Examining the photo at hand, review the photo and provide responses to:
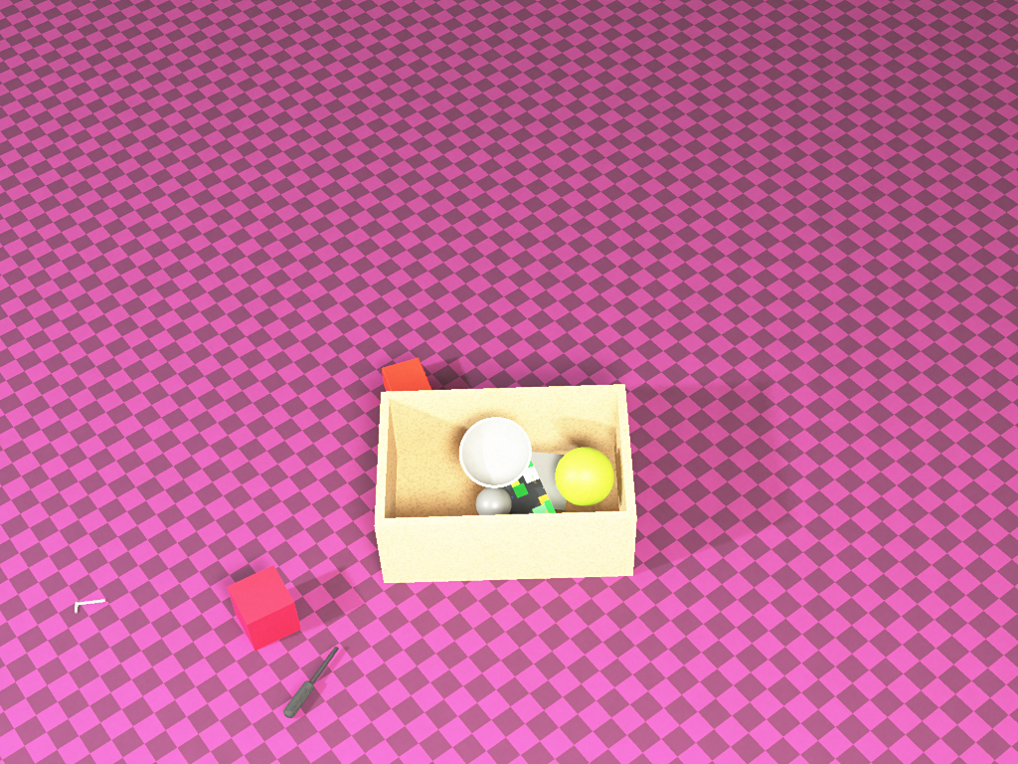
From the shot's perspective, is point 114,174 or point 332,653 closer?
point 332,653

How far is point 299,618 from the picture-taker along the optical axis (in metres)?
1.784

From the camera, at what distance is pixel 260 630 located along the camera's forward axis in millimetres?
1733

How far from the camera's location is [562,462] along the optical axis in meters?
1.793

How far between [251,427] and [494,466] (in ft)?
1.185

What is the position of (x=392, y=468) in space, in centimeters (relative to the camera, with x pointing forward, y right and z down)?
(185.3, -14.4, 10.6)

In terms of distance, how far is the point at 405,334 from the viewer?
2.071m

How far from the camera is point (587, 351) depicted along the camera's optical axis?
2042mm

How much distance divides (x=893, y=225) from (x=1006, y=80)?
1.308 ft

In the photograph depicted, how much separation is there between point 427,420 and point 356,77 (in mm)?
792

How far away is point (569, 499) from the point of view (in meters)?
1.794

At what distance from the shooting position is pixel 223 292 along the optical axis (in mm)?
2132

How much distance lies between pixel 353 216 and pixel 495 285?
257 mm

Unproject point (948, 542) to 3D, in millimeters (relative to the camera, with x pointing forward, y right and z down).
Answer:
(1828, 535, 195)

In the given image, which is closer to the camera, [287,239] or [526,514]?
[526,514]

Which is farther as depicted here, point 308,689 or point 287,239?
point 287,239

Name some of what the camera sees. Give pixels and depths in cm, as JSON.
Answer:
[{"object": "bowl", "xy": [495, 452], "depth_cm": 181.8}, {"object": "screwdriver", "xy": [306, 688], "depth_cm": 170.7}]

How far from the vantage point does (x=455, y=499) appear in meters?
1.885
